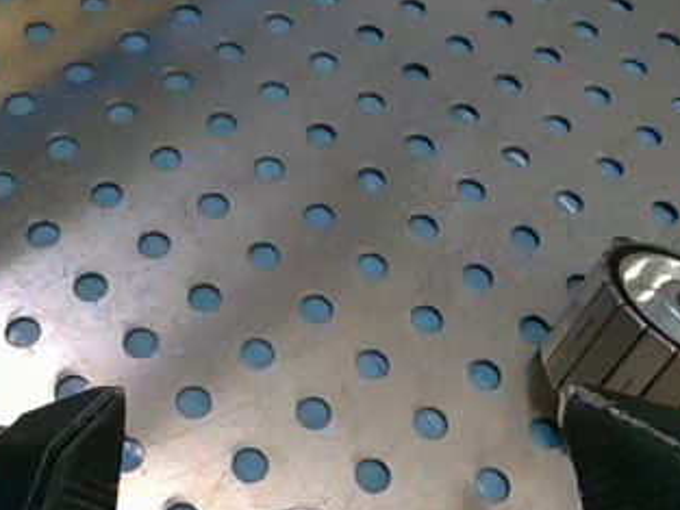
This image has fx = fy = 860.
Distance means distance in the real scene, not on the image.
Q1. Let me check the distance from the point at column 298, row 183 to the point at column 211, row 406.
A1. 5.3 centimeters

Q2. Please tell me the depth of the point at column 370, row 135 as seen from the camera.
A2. 18.7 centimeters

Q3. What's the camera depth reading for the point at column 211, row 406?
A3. 14.7 centimeters

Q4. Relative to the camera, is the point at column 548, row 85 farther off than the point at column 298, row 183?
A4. yes

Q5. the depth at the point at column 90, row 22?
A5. 18.9 centimeters

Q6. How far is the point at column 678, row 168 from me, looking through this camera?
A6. 19.9 centimeters

